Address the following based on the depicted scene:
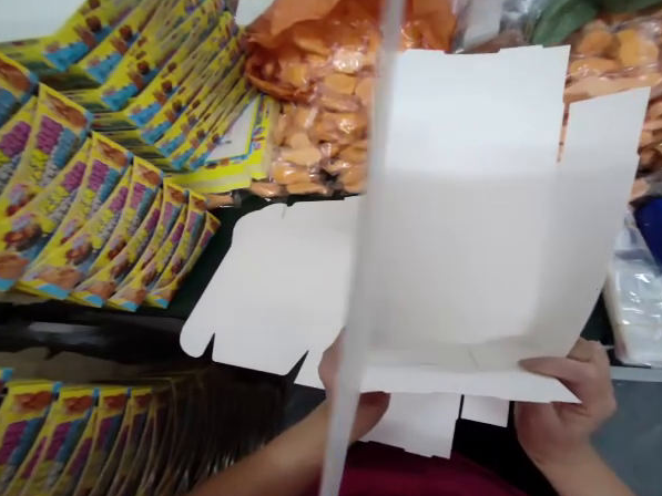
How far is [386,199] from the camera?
31.0cm

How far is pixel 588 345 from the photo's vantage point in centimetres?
23.2

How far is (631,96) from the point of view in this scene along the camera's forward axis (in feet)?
0.669

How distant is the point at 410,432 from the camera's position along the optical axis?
34.6 centimetres

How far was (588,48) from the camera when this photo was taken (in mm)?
474

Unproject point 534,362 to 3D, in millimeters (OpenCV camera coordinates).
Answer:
(138, 102, 223)

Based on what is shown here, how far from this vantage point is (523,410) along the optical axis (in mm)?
248

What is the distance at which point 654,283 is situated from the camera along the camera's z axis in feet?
1.188

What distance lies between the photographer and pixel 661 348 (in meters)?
0.332

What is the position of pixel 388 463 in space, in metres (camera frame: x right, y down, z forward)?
(0.059, 0.296, 0.348)

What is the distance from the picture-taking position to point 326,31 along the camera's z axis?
57.3 cm
